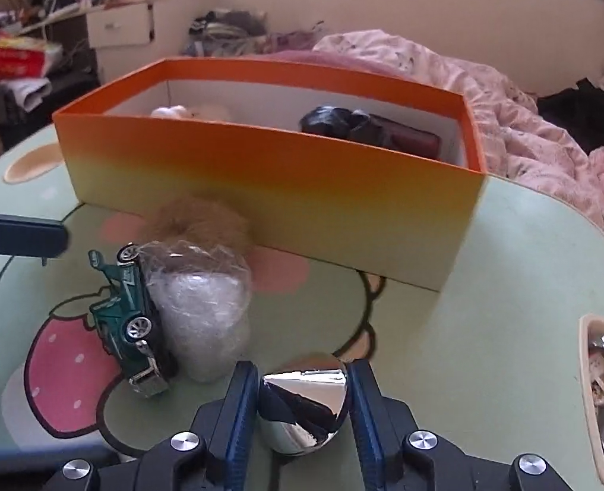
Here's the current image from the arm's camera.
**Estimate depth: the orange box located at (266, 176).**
15.9 centimeters.

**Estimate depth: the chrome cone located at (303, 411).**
10.3 centimeters.

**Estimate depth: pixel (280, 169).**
15.4 centimeters.

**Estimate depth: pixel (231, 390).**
9.7 centimeters.

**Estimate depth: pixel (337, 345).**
14.5 centimeters.

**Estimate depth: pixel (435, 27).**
108.9 centimeters.

